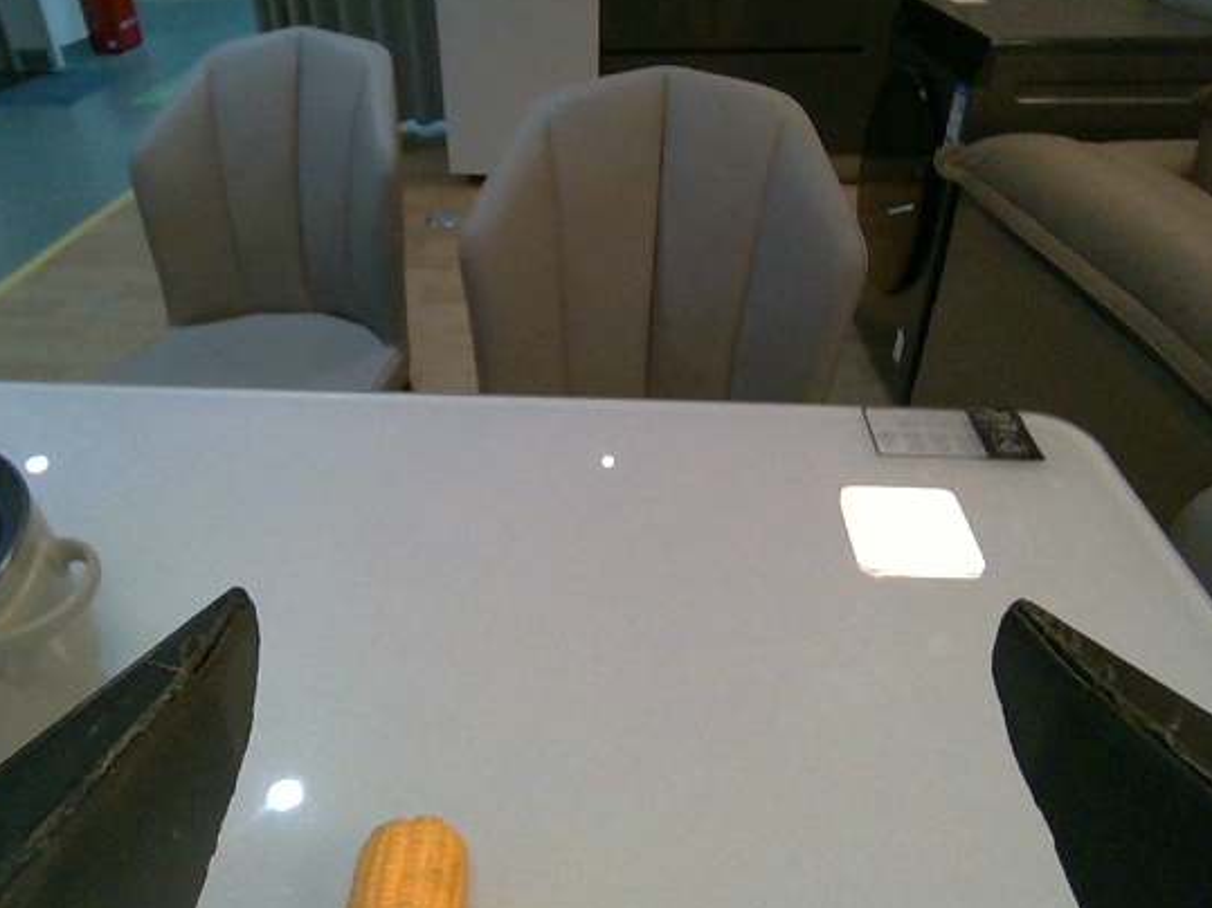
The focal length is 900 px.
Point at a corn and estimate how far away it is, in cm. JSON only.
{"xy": [408, 888], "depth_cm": 37.7}
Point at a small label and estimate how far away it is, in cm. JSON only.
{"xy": [954, 434], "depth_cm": 77.6}
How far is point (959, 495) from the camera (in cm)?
71.2
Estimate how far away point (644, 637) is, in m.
0.584
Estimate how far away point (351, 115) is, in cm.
128.4
